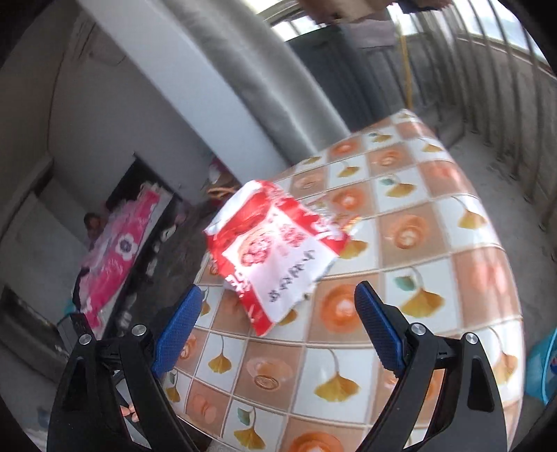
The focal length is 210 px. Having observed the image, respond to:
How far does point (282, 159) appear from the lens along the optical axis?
0.981m

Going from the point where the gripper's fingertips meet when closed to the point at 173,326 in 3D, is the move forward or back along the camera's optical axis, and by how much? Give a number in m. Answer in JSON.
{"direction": "back", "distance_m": 0.053}

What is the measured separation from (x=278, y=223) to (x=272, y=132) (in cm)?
64.5

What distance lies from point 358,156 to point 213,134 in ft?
2.478

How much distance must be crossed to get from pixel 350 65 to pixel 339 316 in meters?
0.862

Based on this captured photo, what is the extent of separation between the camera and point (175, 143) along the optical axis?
169.2 centimetres

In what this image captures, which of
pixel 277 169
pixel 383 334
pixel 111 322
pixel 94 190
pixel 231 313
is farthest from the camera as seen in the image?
pixel 94 190

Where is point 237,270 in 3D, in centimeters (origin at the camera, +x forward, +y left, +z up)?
(33.0, 6.1, -6.4)

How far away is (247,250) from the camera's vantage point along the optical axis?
1.096ft

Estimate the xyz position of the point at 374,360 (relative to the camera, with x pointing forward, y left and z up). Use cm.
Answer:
(18.6, -10.8, -14.4)

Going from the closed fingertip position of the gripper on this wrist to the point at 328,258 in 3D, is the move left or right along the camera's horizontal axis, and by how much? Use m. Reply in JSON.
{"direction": "right", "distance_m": 0.058}

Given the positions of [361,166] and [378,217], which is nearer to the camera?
[378,217]

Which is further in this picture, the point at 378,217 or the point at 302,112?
the point at 302,112

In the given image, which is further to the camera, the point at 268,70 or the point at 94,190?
the point at 94,190

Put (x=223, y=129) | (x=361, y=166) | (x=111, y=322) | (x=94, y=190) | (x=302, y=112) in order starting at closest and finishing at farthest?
(x=361, y=166)
(x=302, y=112)
(x=223, y=129)
(x=111, y=322)
(x=94, y=190)

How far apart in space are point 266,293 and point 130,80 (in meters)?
2.093

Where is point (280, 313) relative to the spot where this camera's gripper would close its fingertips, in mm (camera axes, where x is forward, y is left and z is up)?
(109, -3, -61)

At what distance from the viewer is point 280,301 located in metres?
0.246

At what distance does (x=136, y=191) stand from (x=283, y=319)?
2.631 metres

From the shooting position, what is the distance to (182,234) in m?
2.061

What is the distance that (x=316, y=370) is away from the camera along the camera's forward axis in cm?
21.5

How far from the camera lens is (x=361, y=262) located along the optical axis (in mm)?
280

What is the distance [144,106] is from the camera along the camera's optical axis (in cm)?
139.9

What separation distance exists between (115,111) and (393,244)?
94.57 inches

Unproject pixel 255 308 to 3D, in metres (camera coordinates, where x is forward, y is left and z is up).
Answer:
(0.270, 0.028, -0.105)

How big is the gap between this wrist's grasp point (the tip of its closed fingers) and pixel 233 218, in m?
0.168

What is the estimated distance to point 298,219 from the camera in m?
0.314
